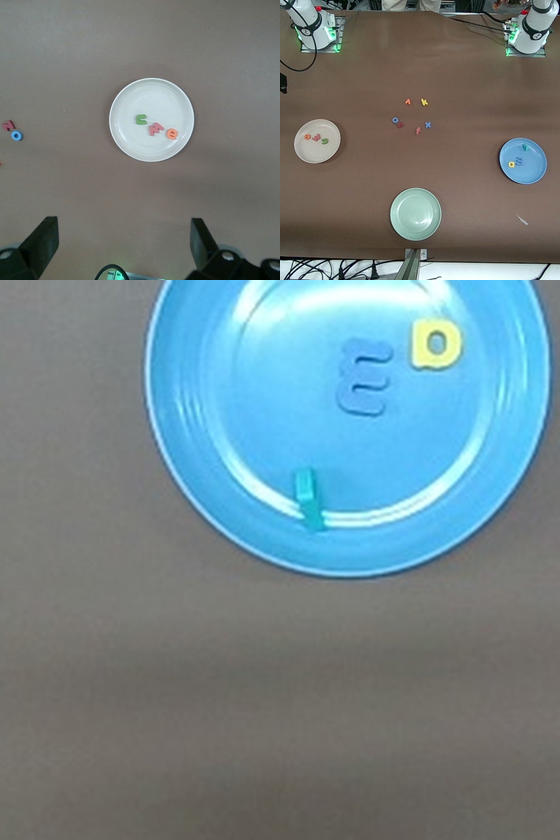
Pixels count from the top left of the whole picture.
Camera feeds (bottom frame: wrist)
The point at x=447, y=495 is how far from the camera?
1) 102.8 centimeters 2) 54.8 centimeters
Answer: 2
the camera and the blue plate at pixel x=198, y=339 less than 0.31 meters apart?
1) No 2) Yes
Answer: 1
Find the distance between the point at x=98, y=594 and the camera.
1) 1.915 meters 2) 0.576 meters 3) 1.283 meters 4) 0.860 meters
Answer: 2
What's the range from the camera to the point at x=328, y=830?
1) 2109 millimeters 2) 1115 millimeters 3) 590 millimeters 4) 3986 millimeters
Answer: 3
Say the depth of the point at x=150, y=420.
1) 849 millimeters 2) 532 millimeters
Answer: 2
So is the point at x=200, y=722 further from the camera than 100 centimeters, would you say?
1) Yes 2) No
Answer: 2
